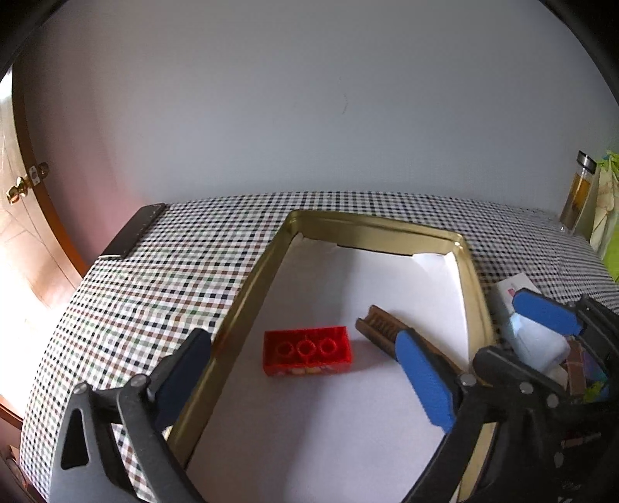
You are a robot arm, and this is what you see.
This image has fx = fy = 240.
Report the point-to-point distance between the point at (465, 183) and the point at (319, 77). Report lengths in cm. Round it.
33cm
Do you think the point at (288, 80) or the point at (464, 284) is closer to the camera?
the point at (464, 284)
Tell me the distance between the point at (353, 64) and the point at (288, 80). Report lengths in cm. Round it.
10cm
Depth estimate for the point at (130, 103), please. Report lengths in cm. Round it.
28cm
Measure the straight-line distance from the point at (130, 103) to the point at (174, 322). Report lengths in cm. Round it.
43cm
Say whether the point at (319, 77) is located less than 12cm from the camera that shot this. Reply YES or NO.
NO
